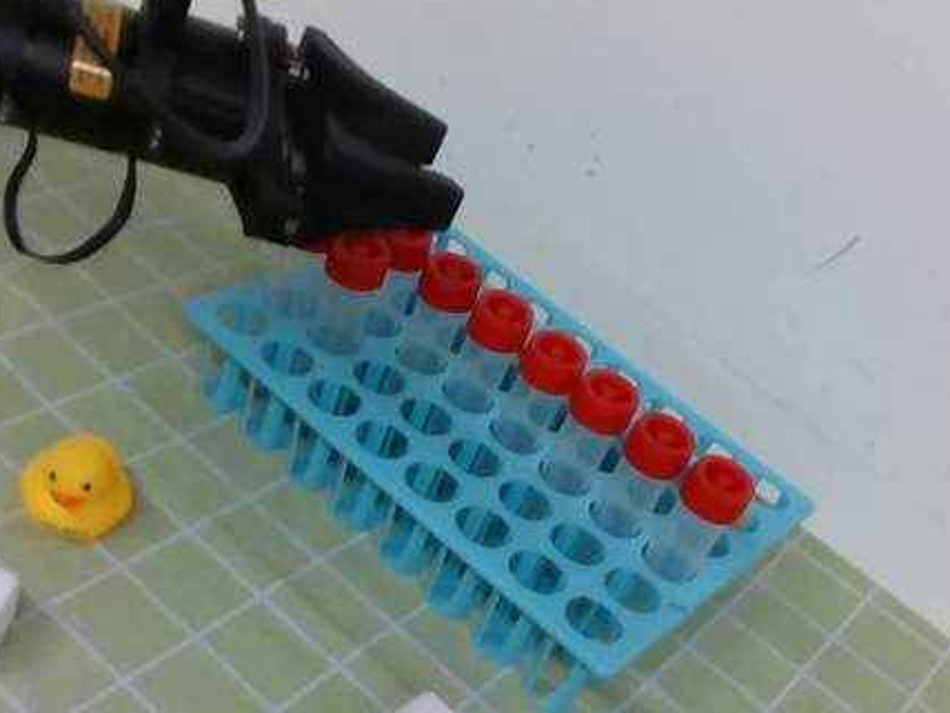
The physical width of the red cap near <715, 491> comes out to 0.03 meters.
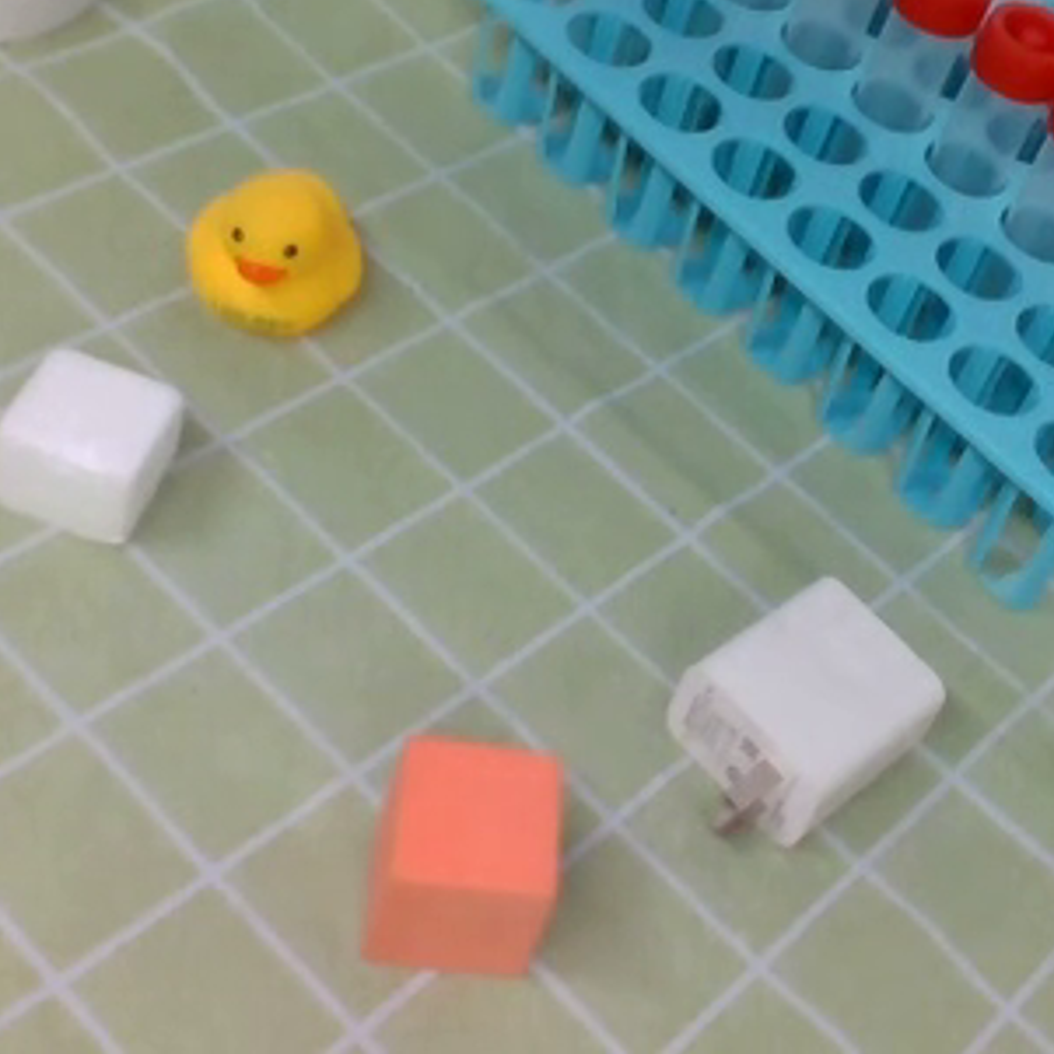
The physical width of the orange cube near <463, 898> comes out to 0.04 meters.
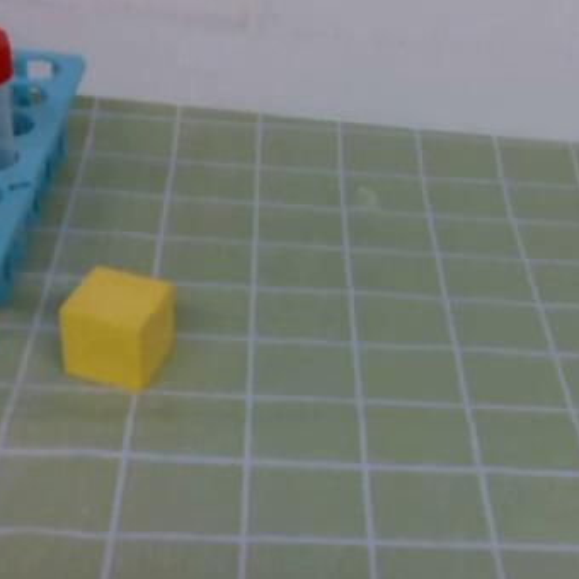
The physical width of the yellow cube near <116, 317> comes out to 0.05 meters.
